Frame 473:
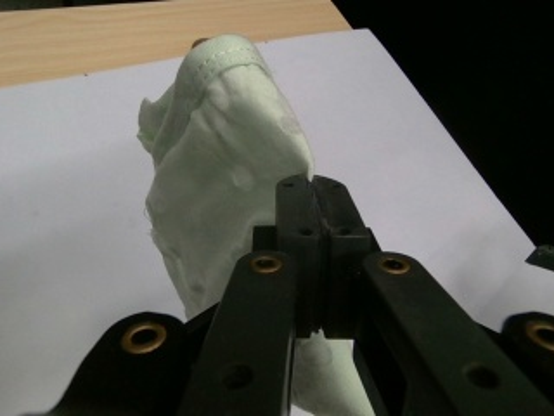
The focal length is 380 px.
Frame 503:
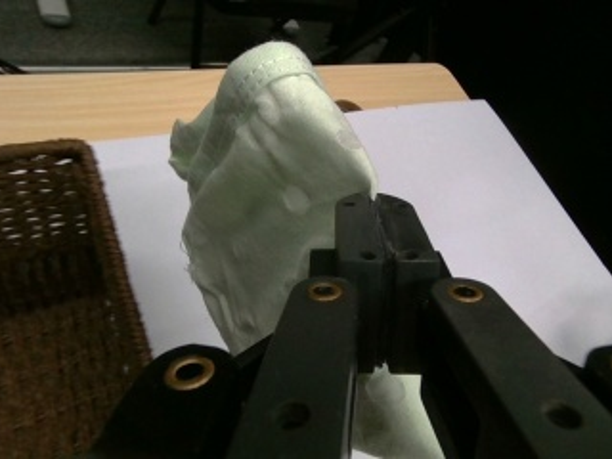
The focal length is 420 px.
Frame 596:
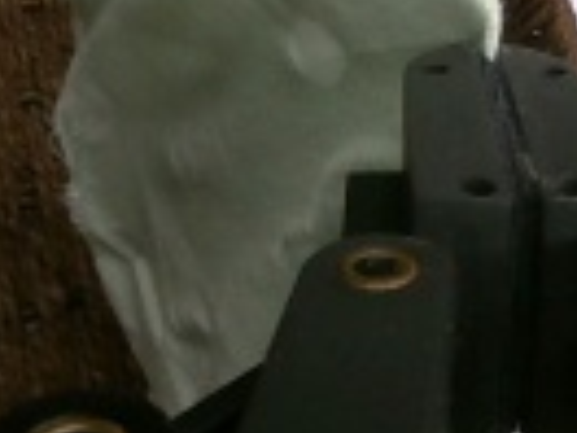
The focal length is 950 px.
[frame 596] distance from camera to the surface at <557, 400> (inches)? 3.4 inches
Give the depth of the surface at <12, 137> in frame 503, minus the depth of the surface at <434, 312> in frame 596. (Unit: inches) 10.9 inches
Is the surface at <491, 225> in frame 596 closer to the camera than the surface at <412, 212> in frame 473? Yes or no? yes
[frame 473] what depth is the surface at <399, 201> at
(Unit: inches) 16.2 inches
